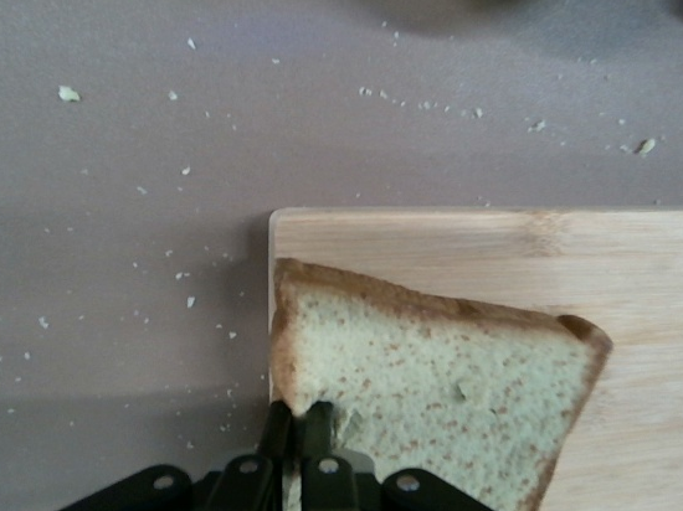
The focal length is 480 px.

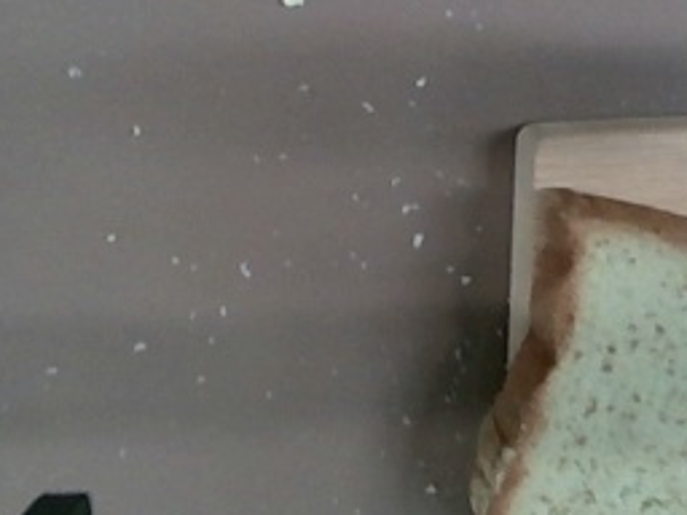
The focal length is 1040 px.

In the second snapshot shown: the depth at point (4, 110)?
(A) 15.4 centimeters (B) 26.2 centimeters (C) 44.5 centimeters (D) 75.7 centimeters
(B)
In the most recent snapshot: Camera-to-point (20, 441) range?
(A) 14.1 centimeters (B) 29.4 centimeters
(B)
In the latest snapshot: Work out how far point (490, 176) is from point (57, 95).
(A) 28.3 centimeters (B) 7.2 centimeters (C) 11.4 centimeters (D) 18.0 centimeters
(C)
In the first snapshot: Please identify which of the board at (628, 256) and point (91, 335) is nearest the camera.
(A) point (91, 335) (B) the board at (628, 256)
(A)
